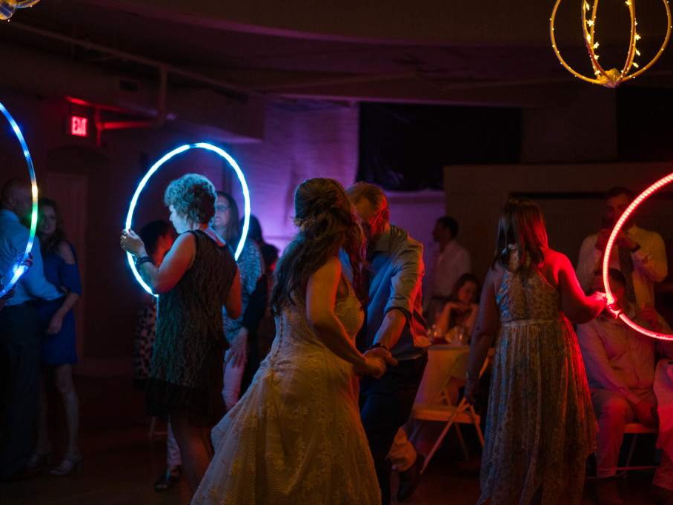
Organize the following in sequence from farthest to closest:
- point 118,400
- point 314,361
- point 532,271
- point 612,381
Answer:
point 118,400 > point 612,381 > point 532,271 > point 314,361

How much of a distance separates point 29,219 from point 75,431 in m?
1.40

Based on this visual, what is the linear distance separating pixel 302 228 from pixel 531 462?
1756mm

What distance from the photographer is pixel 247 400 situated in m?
2.65

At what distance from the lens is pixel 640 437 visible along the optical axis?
221 inches

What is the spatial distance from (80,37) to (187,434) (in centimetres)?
542

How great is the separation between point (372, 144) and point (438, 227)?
8.07 feet

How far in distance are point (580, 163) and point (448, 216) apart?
5.00ft

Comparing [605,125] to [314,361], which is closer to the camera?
[314,361]

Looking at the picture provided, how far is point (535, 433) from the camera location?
11.9ft

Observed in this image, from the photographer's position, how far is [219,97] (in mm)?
9114

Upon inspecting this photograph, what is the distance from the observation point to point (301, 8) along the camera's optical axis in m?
6.61

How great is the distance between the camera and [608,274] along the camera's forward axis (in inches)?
188

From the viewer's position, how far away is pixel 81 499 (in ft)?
14.2

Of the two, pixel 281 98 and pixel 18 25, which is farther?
pixel 281 98

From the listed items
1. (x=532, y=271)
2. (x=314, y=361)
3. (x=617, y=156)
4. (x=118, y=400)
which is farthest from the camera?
(x=617, y=156)

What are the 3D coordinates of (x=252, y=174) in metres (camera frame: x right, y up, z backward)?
(-1.18, 1.09, -10.58)

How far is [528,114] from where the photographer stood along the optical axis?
9.78 m

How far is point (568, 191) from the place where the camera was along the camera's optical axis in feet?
27.1

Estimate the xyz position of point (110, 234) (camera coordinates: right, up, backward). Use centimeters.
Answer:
(-262, 21, -873)

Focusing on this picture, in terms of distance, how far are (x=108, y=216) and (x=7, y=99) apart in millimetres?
1871

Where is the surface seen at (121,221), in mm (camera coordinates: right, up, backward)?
(-2493, 362, -8771)

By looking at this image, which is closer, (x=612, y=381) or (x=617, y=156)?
(x=612, y=381)
